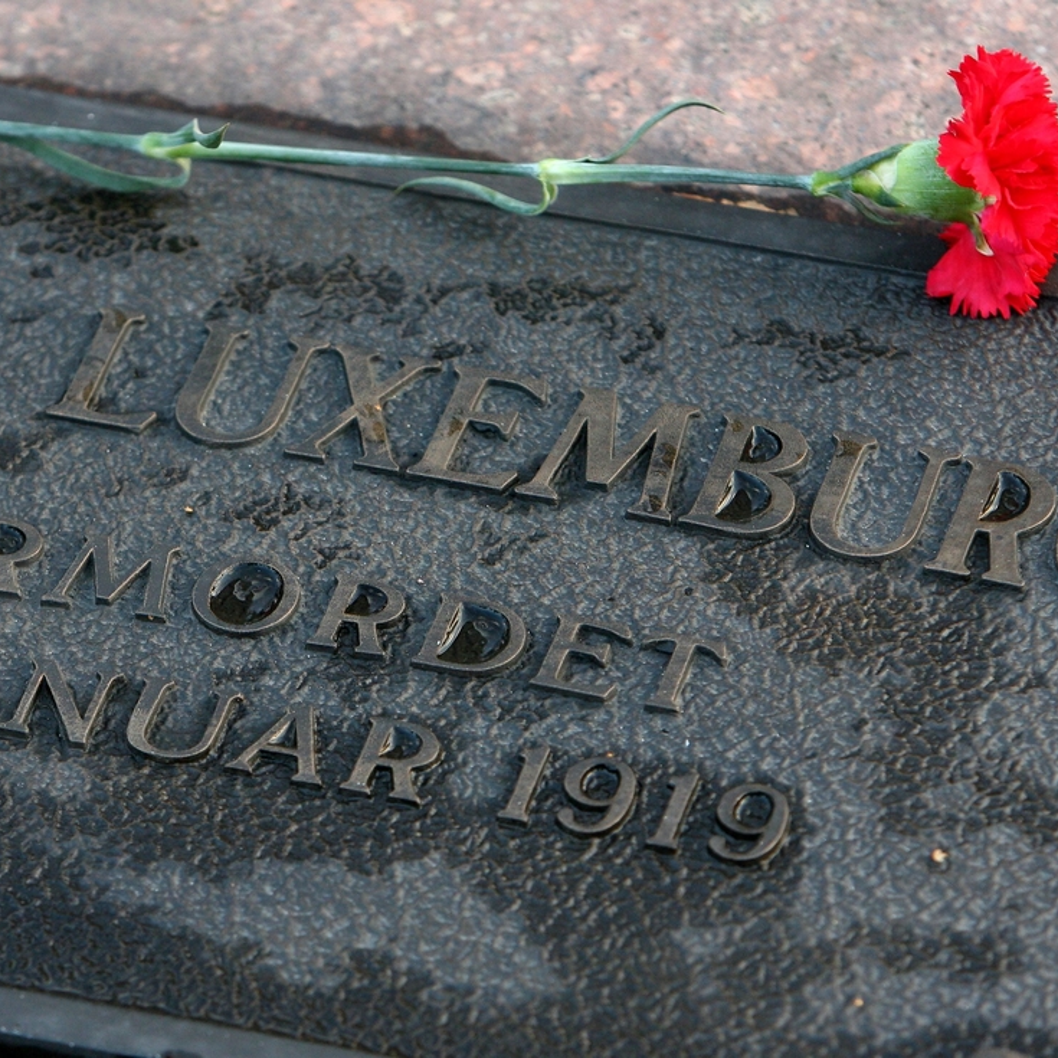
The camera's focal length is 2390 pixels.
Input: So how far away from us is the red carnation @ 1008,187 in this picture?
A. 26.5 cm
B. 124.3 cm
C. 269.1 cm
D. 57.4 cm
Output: D
